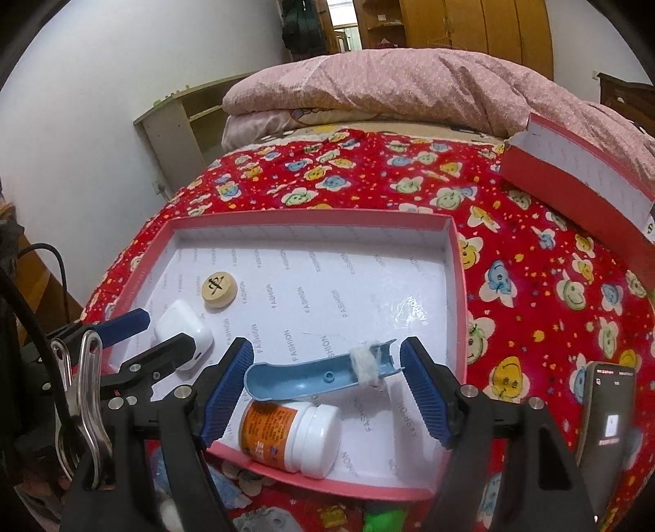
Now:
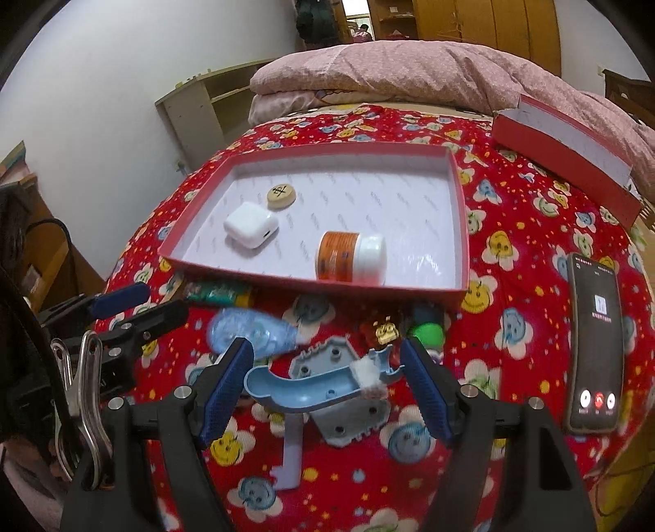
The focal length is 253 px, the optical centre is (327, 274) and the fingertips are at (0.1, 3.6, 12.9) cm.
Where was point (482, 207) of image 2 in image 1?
[490, 313]
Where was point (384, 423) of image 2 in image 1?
out of view
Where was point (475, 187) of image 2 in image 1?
[483, 274]
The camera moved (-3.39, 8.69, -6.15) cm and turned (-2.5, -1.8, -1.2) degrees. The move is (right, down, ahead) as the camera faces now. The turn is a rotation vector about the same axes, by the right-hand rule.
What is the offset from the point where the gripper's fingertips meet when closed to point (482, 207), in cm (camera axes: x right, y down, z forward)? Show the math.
Match in image 1: (490, 313)
Lens distortion: too large to triangulate
Depth by eye ≈ 20.5 cm
Right of the camera ≈ 15.0 cm
Down from the camera ≈ -6.5 cm
From the fingertips = (right, down, depth) - fingertips = (15.0, -6.5, 20.5) - (0.1, 3.6, 12.9) = (14.9, -10.1, 7.6) cm
If I closed now, would that point be between the fingertips? no
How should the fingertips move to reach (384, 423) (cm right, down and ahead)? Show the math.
Match in image 1: out of view, so can't triangulate
Depth by eye ≈ 13.2 cm
Right of the camera ≈ 3.5 cm
Down from the camera ≈ 9.1 cm
From the fingertips = (right, down, depth) - fingertips = (3.5, 9.1, 13.2) - (0.1, 3.6, 12.9) = (3.4, 5.5, 0.3) cm
If I closed now, would that point be between the fingertips? no
